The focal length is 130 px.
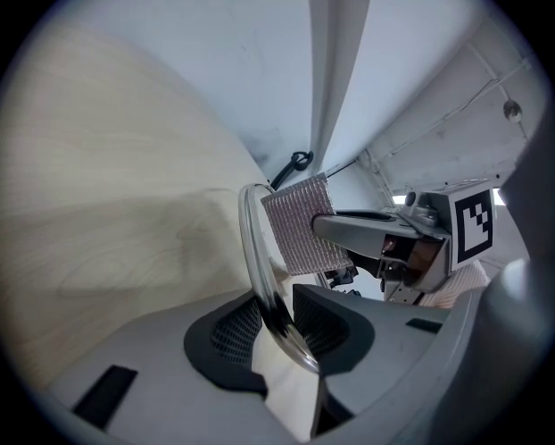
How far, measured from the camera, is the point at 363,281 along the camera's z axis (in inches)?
137.88

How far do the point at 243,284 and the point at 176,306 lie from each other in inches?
3.39

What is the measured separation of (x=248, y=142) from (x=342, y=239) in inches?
42.66

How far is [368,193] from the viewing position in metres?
3.56

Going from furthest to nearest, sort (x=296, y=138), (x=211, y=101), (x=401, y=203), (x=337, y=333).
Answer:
(x=401, y=203) > (x=296, y=138) > (x=211, y=101) > (x=337, y=333)

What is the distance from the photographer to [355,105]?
0.81m

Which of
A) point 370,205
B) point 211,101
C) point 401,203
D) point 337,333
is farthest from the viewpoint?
point 370,205

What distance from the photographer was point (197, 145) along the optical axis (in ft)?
0.70

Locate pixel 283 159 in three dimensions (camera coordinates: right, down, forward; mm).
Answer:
(74, -808, 1625)

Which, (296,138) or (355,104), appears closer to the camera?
(355,104)

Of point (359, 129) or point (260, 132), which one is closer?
point (260, 132)

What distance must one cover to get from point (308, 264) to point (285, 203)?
85 mm

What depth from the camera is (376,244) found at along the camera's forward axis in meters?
0.10

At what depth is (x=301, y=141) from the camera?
1.37 m

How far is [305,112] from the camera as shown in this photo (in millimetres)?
891

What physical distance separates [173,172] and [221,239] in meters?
0.10

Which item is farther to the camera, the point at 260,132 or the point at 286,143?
the point at 286,143

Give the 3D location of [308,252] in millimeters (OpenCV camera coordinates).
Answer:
(39, 38, 167)

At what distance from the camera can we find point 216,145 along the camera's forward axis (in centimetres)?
29.9

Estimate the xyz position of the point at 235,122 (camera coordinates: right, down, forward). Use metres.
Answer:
(-0.257, -0.599, 0.679)

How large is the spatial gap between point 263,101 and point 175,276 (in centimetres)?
91.8

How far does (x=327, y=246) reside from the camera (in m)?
0.16

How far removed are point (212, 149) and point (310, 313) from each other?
338 millimetres
